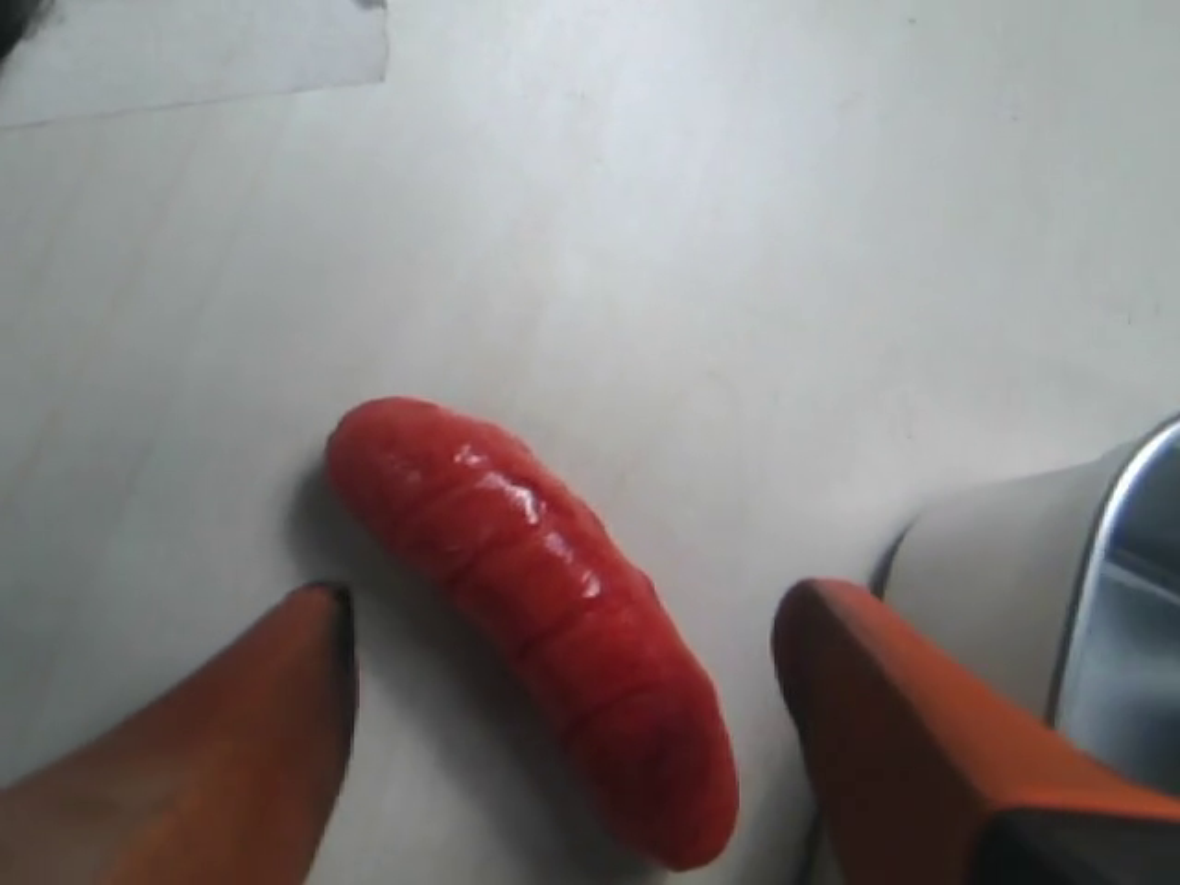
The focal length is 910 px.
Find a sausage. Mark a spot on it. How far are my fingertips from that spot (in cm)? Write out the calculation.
Where the fingertips would meet: pixel (583, 645), depth ≈ 12.0 cm
Sausage: pixel (448, 489), depth ≈ 14.2 cm
Forward = object depth − fingertip depth = 14.2 − 12.0 = 2.2 cm
Right of the fingertips ≈ -2.1 cm
Down from the fingertips ≈ -1.9 cm
Straight-line distance = √(forward² + right² + down²) = √(2.2² + (-2.1)² + (-1.9)²) = 3.6 cm
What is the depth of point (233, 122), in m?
0.16
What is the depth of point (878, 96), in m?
0.21
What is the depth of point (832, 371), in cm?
19.4
